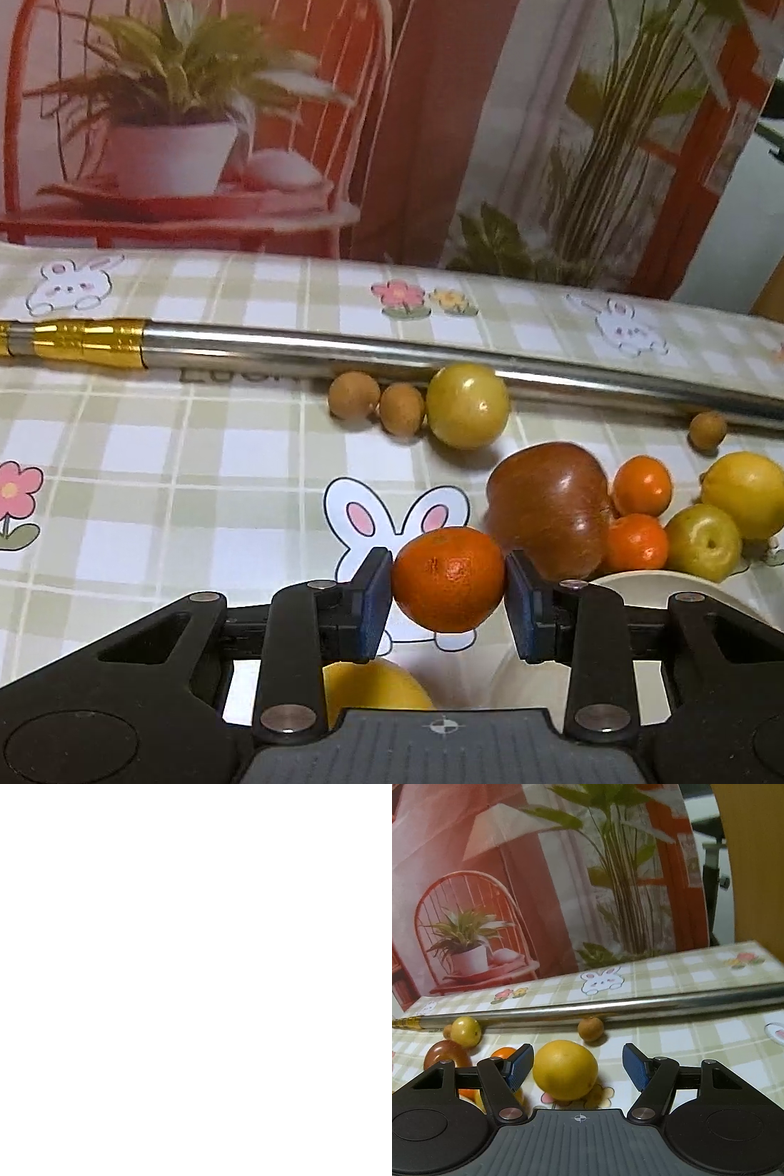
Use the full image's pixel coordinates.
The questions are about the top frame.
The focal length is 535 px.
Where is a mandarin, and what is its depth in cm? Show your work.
Position in the image: (449, 580)
Edge pixels: (410, 619), (489, 536)
Span in the image = sqrt((489 - 410)^2 + (619 - 536)^2) = 115 px
Physical span ≈ 3.3 cm
Distance = focal length * physical span / span in the image = 535 * 3.3 / 115 = 15.4 cm
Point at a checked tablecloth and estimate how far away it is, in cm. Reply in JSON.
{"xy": [135, 466], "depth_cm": 24.1}
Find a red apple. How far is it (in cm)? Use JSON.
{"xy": [553, 505], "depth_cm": 22.2}
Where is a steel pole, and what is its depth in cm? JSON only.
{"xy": [527, 373], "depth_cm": 32.7}
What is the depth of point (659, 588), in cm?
24.2
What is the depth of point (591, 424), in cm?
35.0
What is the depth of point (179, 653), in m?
0.07
